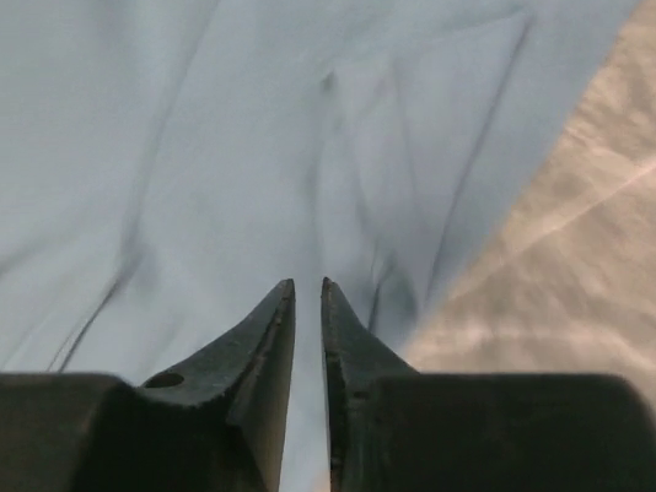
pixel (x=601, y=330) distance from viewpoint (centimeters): 25
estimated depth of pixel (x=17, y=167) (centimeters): 22
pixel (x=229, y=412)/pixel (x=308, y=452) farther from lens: pixel (x=308, y=452)
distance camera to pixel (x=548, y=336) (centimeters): 25
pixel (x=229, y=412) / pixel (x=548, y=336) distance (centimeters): 23
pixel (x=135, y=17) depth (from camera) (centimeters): 20
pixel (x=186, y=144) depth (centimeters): 22
